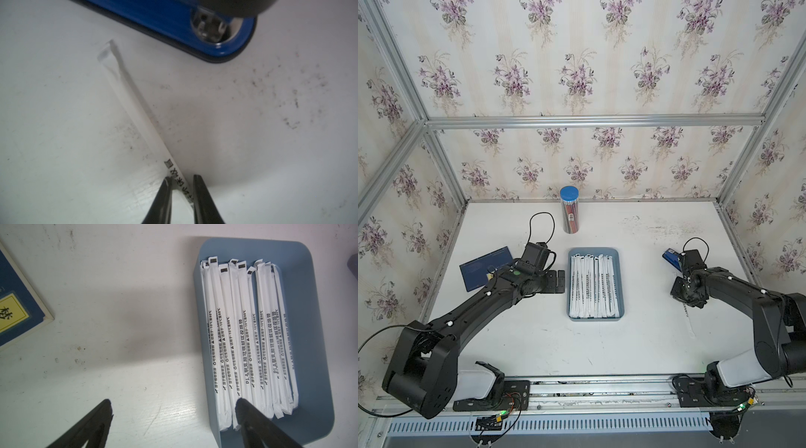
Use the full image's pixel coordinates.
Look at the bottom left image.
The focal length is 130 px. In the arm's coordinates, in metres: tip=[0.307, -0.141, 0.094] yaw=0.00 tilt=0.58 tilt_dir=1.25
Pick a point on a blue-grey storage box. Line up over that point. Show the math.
Blue-grey storage box: pixel (310, 321)
Spot straight below the gripper: (165, 377)
Gap right in the picture ≈ 0.230 m
Gap up in the picture ≈ 0.077 m
Picture right, in the arm's axes = (cos(yaw), sin(yaw)) = (cos(0.00), sin(0.00)) = (1.000, 0.000)
Picture up, in the arm's axes = (-sin(yaw), cos(yaw)) = (0.000, 1.000)
Move = gap right · picture right + gap up · picture up = 0.230 · (1.000, 0.000) + 0.077 · (0.000, 1.000) = (0.230, 0.077) m
Target = tip + move = (0.307, -0.141) + (0.230, 0.077) = (0.537, -0.064) m
Length of the move = √(0.230² + 0.077²) = 0.243 m
Already lined up (within 0.02 m)? 0.243 ≥ 0.02, so no
